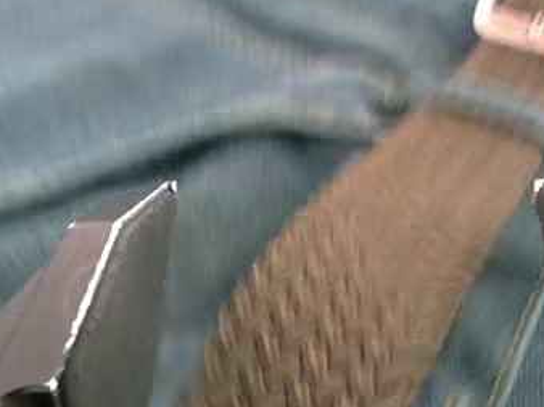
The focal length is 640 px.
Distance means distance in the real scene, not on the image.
Give an estimate of the distance between the spot at pixel 432,5 and the spot at pixel 242,303.
14.3 cm
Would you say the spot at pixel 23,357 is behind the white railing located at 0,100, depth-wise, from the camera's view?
This image doesn't seem to have a white railing in it.
How far into the scene is the braided belt located at 388,311, counting from the camera?
10.5 cm
Taking depth into account, what's the distance between the spot at pixel 20,356 and the spot at pixel 322,74?
13.1 cm
